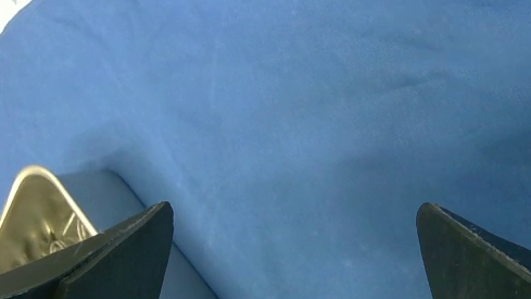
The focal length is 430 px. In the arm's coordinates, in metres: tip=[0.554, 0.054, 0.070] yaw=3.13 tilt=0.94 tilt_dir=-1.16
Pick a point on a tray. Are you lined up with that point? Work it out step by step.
Tray: pixel (41, 222)
Where the gripper would land if it went straight down: (344, 198)
Offset right in the picture ≈ -0.197 m
Offset up in the picture ≈ -0.026 m
Picture right, in the arm's axes = (cos(yaw), sin(yaw)) = (cos(3.13), sin(3.13)) = (-1.000, 0.012)
Picture up, in the arm's axes = (-sin(yaw), cos(yaw)) = (-0.012, -1.000)
Move = offset right × picture right + offset up × picture up = -0.197 × (-1.000, 0.012) + (-0.026) × (-0.012, -1.000) = (0.197, 0.024) m
New position = tip + move = (0.554, 0.054) + (0.197, 0.024) = (0.751, 0.078) m
Distance to move = √(0.197² + 0.024²) = 0.198 m
Lined up (within 0.02 m)? 0.198 ≥ 0.02, so no
